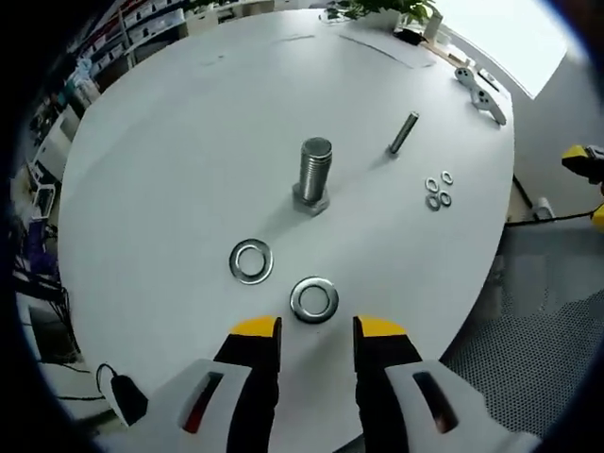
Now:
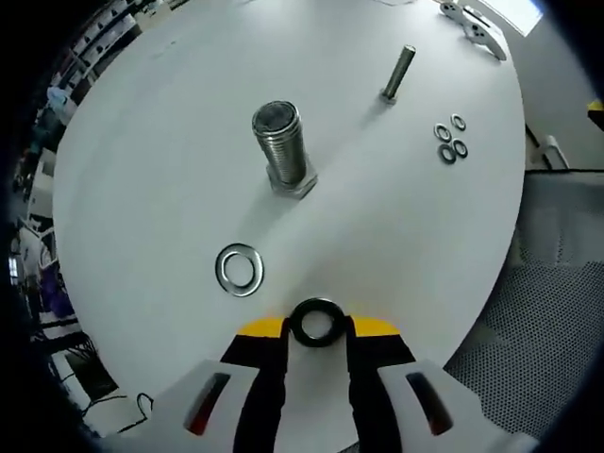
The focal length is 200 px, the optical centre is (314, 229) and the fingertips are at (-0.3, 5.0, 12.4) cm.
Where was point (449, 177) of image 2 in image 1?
[433, 221]
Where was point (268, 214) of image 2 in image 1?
[285, 222]
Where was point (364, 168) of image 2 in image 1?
[366, 202]
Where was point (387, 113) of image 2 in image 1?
[390, 164]
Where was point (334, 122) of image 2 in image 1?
[348, 163]
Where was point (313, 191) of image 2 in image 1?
[325, 212]
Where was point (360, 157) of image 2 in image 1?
[364, 193]
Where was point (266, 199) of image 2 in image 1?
[286, 209]
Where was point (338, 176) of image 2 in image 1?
[346, 204]
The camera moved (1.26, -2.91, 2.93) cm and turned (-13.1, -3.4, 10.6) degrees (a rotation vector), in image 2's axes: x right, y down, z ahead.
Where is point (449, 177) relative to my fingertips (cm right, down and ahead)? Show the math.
Same point in image 1: (433, 221)
Lens distortion: too large to triangulate
Estimated depth: about 13.2 cm
Right of the camera: about 11.0 cm
Down from the camera: about -4.2 cm
Offset = (right, down, depth) - fingertips = (11.0, -4.2, 13.2) - (-0.3, 5.0, 12.4) = (11.3, -9.2, 0.8) cm
If I closed now, would that point be between the fingertips? no
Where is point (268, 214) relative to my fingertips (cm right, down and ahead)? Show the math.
Same point in image 1: (285, 222)
Lens distortion: small
With the camera's turn undone = (285, 222) rotated by (13.1, 3.4, -10.6) degrees = (291, 180)
Parallax in y = 180 - 214 = -34 px
Pixels from centre = 180 - 229 = -49 px
Depth = (focal length * move down - pixels from centre * move ahead) / parallax = (200 * (-2.91) - (-49) * 2.93) / (-34) = (-582 - (-143.57)) / (-34) = -438.43 / (-34) = 12.9 cm
Right of the camera = (x - centre x) * depth / focal length = (268 - 314) * 12.9 / 200 = -3.0 cm
Down from the camera = (y - centre y) * depth / focal length = (214 - 229) * 12.9 / 200 = -1.0 cm
Offset = (right, down, depth) - fingertips = (-3.0, -1.0, 12.9) - (-0.3, 5.0, 12.4) = (-2.7, -6.0, 0.5) cm
If I closed now, would that point be between the fingertips? no
